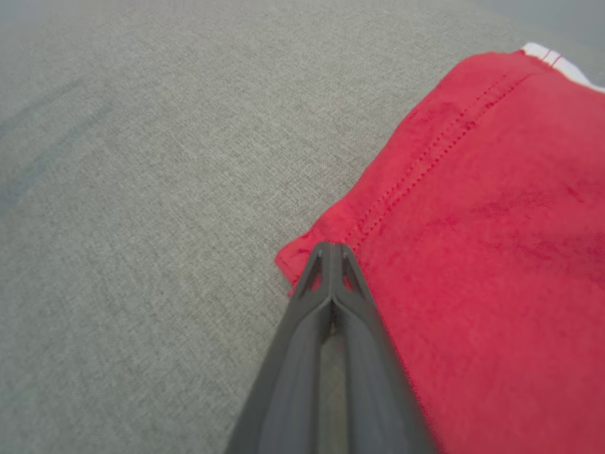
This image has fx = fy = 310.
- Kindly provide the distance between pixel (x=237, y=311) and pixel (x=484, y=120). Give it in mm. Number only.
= 110
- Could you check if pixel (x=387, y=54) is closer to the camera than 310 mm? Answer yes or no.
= yes
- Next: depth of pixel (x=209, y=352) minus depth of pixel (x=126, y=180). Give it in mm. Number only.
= -49
